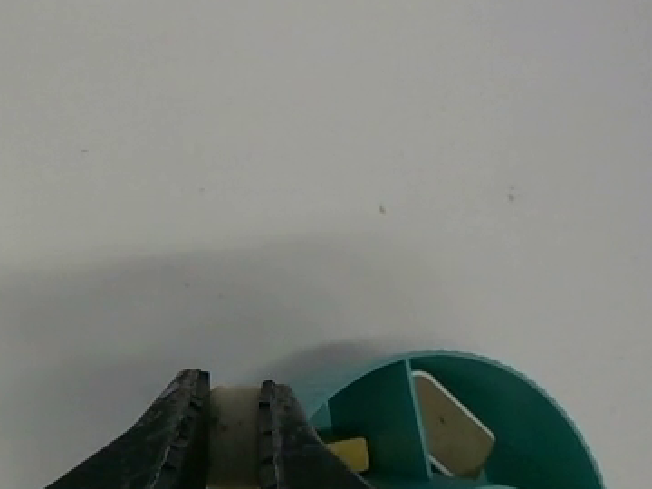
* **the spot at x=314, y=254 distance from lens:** 34.2 cm.
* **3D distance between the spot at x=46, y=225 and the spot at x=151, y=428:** 20.9 cm.
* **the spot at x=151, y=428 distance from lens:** 10.6 cm.
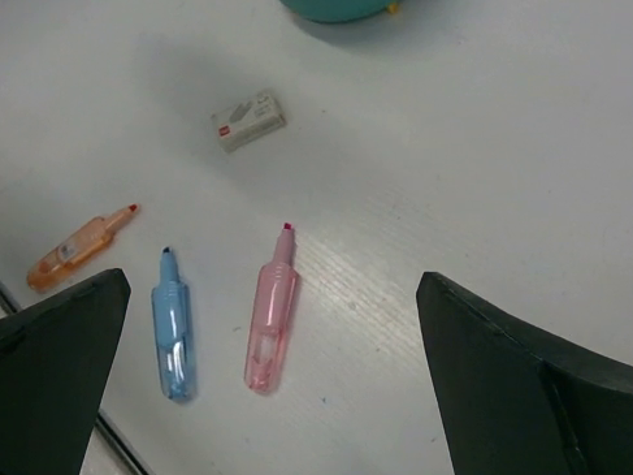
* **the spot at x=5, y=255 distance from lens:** 44.7 cm.
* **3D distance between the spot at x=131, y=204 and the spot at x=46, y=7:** 31.7 cm.
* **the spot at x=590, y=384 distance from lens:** 7.1 cm.
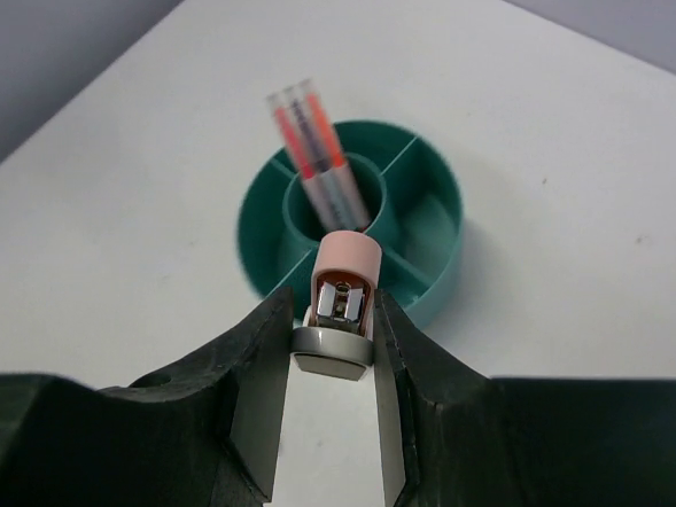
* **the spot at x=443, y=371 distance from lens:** 8.1 cm.
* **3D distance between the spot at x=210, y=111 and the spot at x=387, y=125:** 25.1 cm.
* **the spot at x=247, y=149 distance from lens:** 44.7 cm.
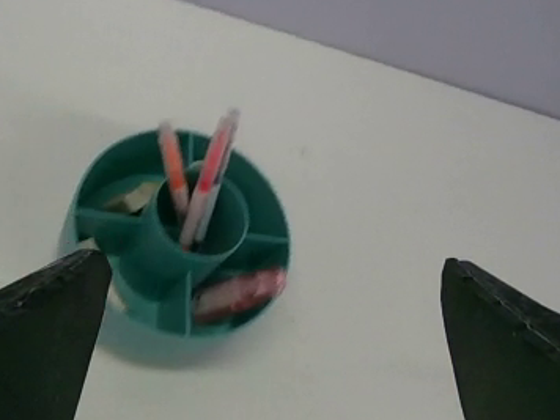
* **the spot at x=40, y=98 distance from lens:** 50.1 cm.
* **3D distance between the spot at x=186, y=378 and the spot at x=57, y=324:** 35.5 cm.
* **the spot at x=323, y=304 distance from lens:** 54.0 cm.
